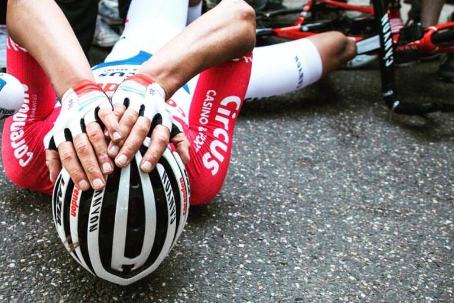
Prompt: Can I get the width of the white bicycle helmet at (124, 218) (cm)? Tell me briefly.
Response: My estimate is 23 centimetres.

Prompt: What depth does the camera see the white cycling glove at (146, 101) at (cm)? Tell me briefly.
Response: It's 113 centimetres away.

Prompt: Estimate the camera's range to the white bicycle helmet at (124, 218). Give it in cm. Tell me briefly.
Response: 112 centimetres or so.

